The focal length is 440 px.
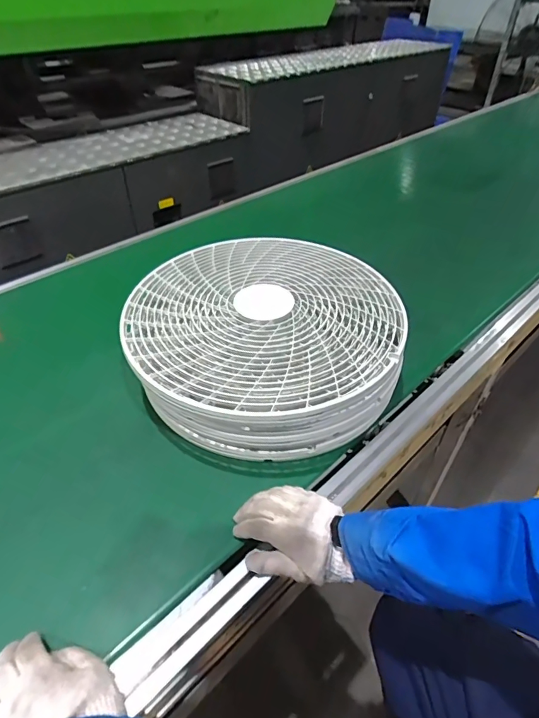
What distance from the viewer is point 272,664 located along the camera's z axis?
1.124 metres

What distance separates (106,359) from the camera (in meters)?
0.875

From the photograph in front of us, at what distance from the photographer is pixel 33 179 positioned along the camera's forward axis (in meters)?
1.521

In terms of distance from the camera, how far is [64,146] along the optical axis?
1783mm

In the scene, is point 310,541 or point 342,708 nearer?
point 310,541

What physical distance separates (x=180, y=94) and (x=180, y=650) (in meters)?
2.697

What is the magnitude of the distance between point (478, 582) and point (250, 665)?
0.931 meters

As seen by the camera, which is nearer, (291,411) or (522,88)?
(291,411)

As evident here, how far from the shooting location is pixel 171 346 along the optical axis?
660 millimetres

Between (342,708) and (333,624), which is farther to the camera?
(333,624)

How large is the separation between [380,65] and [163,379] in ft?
6.990

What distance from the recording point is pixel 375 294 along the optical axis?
2.483 ft

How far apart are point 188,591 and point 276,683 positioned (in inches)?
30.94

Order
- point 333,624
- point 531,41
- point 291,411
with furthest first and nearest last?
point 531,41, point 333,624, point 291,411

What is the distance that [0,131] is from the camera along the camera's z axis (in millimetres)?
1871

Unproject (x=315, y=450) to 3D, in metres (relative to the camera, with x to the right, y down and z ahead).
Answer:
(0.069, 0.137, 0.662)

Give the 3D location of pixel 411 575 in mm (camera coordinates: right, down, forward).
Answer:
(150, 229, 466)

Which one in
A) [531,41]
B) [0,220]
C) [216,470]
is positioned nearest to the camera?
[216,470]

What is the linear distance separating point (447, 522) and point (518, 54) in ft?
7.814

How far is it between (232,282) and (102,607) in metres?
0.519

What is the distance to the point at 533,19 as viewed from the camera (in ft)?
6.145

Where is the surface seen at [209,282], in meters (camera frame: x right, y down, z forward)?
(-0.107, -0.137, 0.784)

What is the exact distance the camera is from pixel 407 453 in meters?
0.727
